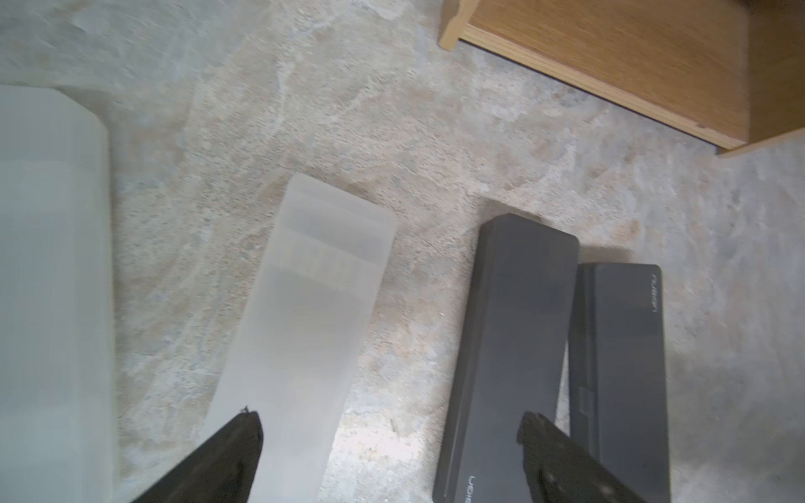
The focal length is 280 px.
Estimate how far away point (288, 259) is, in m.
0.154
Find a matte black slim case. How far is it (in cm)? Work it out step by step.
Location: (526, 255)
Edge pixels: (458, 355), (560, 374)
Apparent size = √((560 − 458)² + (374 − 355)²) = 104 px
Actual size ≈ 6.9 cm
Distance = focal length × actual size ÷ apparent size = 280 × 6.9 ÷ 104 = 18.6 cm
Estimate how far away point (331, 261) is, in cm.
15.9
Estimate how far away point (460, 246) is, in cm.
20.4
